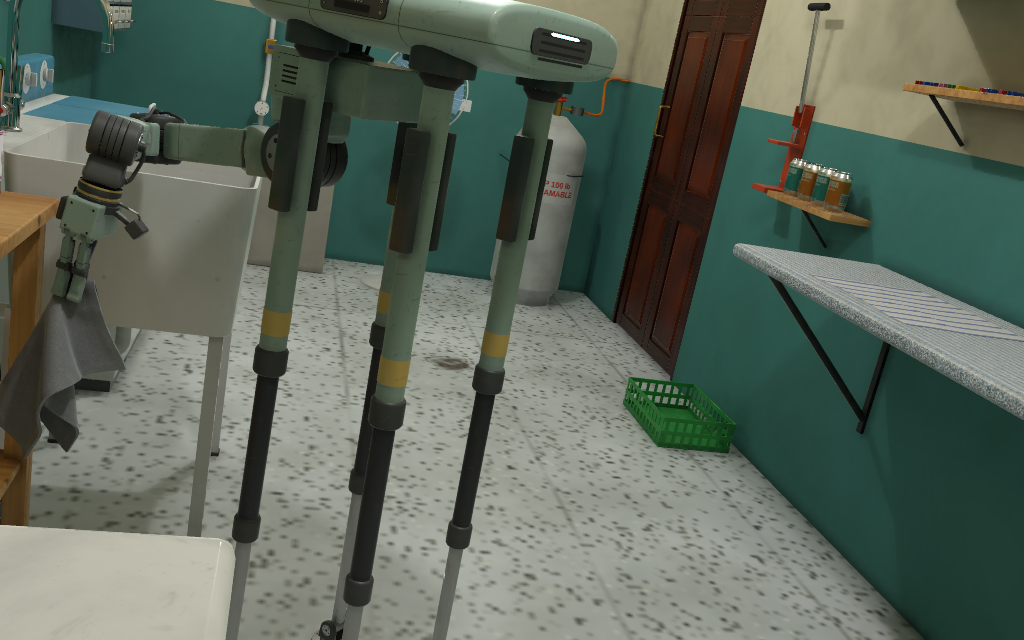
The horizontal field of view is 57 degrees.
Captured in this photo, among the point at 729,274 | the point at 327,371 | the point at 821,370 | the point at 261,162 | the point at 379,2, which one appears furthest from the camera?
the point at 729,274

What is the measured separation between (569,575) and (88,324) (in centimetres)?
138.2

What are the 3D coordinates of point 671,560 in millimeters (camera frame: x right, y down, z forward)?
(435, 656, 2597)

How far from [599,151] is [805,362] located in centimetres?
239.5

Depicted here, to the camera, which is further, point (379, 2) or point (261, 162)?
point (261, 162)

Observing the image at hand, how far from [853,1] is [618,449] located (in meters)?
1.682

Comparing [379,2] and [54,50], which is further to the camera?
[54,50]

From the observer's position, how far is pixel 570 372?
4.011 metres

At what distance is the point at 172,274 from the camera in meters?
2.006

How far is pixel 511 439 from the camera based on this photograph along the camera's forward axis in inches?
125.84

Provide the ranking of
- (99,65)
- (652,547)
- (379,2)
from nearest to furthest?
(379,2)
(652,547)
(99,65)

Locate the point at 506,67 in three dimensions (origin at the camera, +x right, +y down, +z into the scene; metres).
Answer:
(-0.007, -0.333, 1.253)

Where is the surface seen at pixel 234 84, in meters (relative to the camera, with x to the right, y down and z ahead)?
(-1.384, -1.175, 4.746)

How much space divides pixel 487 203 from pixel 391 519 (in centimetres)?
291.9

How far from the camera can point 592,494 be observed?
290.4cm

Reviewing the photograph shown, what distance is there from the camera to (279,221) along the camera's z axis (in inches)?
57.23

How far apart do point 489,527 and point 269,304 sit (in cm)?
128.2

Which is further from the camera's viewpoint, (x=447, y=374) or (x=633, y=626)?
(x=447, y=374)

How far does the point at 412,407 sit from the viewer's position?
3302 millimetres

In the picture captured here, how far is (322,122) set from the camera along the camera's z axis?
4.721 feet

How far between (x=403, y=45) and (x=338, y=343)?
2627 millimetres

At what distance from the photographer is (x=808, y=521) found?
9.891 ft

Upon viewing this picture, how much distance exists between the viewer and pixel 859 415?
9.119ft
